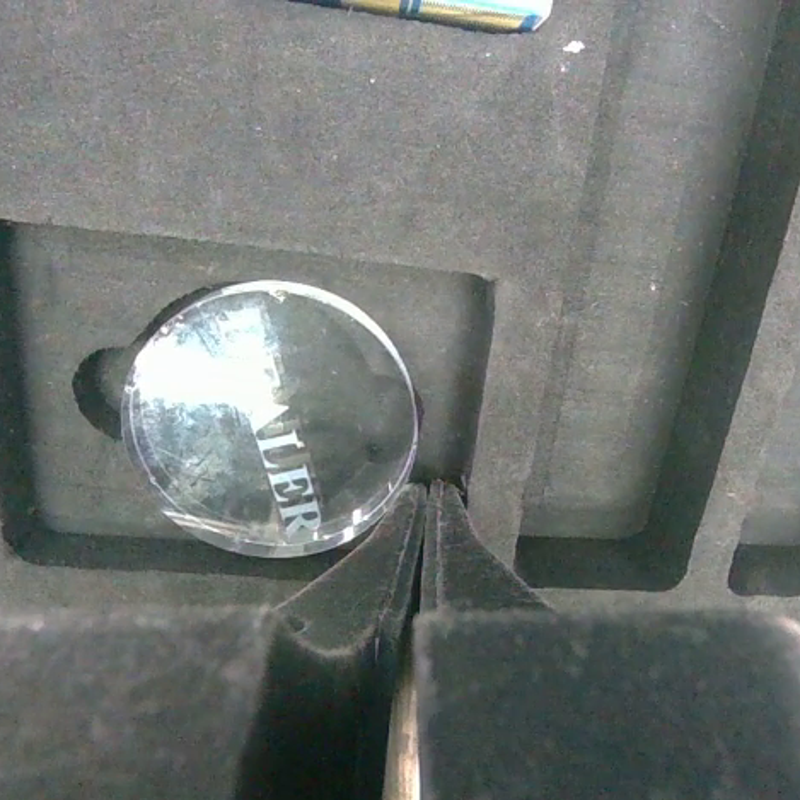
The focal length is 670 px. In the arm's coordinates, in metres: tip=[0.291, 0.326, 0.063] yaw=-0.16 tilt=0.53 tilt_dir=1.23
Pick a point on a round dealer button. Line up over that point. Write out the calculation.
Round dealer button: pixel (270, 418)
Where the gripper would land: (432, 501)
Gap right in the picture ~ -0.032 m
Gap up in the picture ~ 0.023 m
Picture right, in the arm's axes = (cos(yaw), sin(yaw)) = (cos(-0.16), sin(-0.16)) = (0.987, -0.159)
Picture up, in the arm's axes = (-sin(yaw), cos(yaw)) = (0.159, 0.987)
Move = gap right * picture right + gap up * picture up = -0.032 * (0.987, -0.159) + 0.023 * (0.159, 0.987) = (-0.028, 0.028) m
New position = tip + move = (0.291, 0.326) + (-0.028, 0.028) = (0.263, 0.354) m
Distance to move = sqrt((-0.028)**2 + 0.028**2) = 0.040 m
Lined up already (within 0.02 m)? 0.040 >= 0.02, so no
